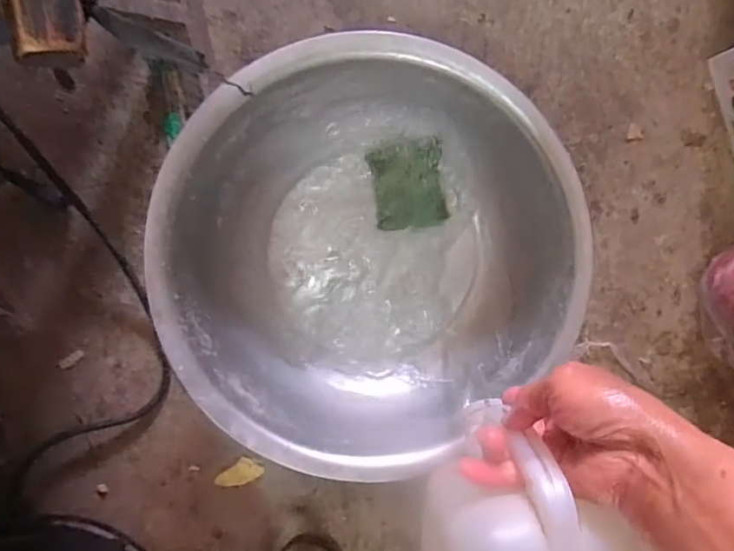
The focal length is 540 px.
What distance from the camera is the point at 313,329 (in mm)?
583

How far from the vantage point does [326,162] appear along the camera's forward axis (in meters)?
0.57

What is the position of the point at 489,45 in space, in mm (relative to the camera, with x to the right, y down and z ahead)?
(132, -247, 572)

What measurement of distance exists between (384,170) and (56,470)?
464 mm

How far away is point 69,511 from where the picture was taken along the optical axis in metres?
0.60

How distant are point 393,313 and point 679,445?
0.37m

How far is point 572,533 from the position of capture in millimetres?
267

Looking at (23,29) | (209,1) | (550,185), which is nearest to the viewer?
(23,29)

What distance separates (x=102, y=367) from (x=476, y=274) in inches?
16.06

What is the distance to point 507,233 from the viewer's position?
557mm

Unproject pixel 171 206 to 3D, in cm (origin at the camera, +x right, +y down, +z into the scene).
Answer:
(-16.1, -5.7, 46.4)

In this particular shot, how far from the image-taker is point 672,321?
0.62 metres

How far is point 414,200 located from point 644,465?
0.38 metres

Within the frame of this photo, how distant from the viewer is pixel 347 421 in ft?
1.77

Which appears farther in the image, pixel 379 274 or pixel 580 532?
pixel 379 274

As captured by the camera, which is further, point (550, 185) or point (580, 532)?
point (550, 185)

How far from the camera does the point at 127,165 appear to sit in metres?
0.57

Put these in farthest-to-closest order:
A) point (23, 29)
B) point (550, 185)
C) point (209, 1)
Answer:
point (209, 1) > point (550, 185) > point (23, 29)

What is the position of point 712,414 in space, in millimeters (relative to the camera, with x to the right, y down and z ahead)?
(407, 163, 605)

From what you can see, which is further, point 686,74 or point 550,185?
point 686,74

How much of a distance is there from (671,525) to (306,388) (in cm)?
39.0

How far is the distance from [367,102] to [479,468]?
14.30 inches

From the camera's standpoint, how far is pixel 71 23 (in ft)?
0.86
